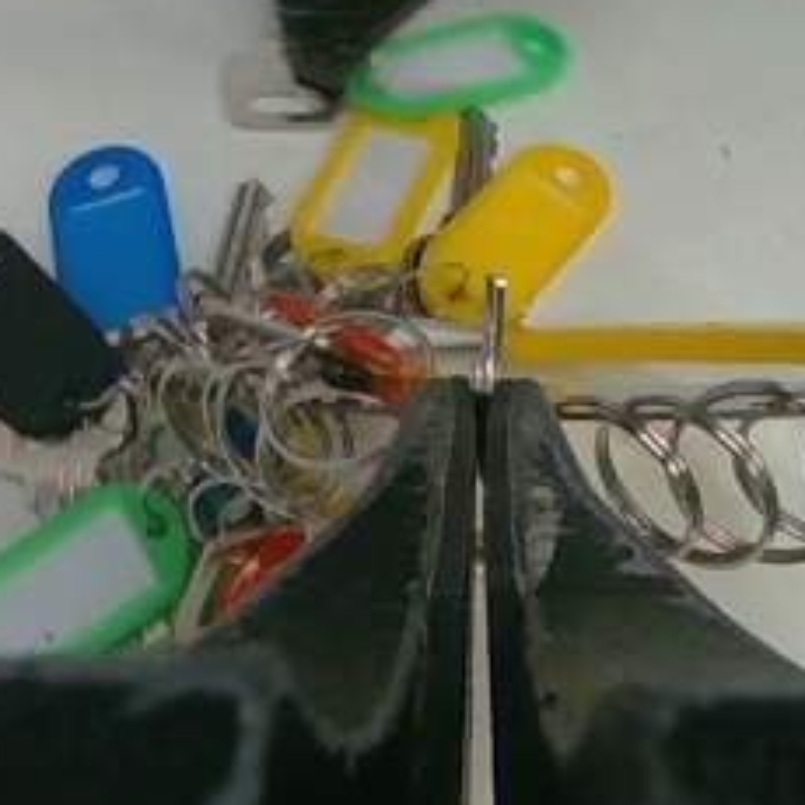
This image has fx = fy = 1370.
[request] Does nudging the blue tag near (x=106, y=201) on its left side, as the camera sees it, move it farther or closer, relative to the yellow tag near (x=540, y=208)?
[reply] closer
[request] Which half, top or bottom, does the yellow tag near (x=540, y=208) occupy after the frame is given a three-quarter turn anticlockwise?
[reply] bottom
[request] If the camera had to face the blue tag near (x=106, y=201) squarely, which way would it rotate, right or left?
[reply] left
